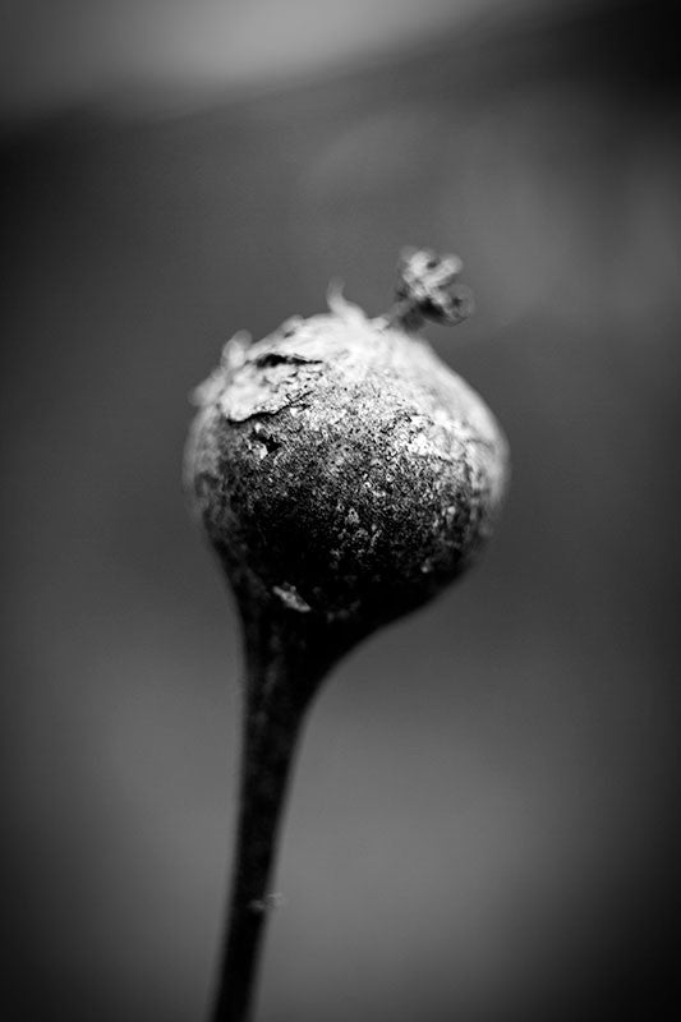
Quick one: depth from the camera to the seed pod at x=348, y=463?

approximately 64 mm

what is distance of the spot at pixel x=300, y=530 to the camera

approximately 64 mm

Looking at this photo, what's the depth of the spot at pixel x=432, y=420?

approximately 67 mm

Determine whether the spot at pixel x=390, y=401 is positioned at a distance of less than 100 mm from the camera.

yep

